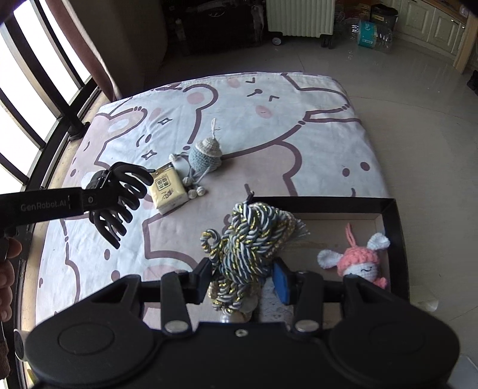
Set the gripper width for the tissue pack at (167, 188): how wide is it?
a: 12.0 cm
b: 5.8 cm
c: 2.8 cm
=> b
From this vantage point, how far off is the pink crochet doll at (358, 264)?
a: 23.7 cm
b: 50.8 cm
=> a
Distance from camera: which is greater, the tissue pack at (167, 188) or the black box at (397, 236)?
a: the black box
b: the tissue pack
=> b
